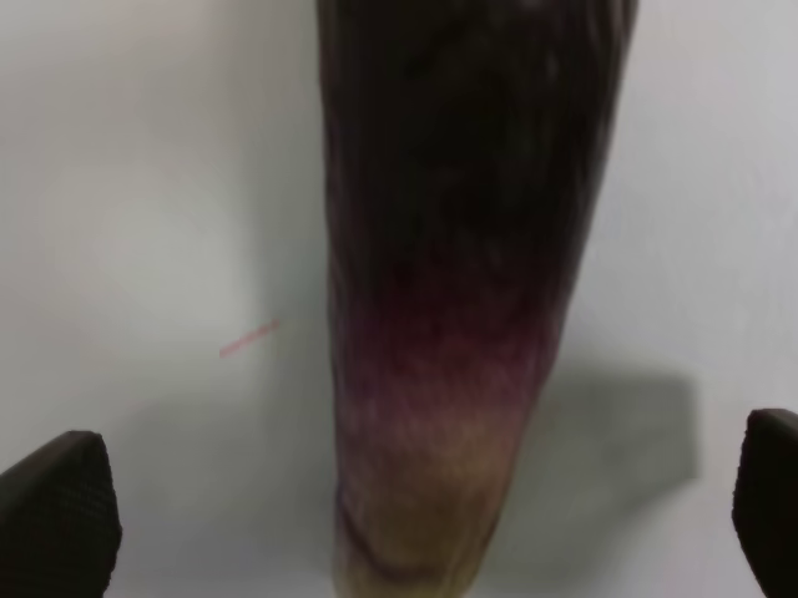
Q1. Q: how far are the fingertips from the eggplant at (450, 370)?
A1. Approximately 0.030 metres.

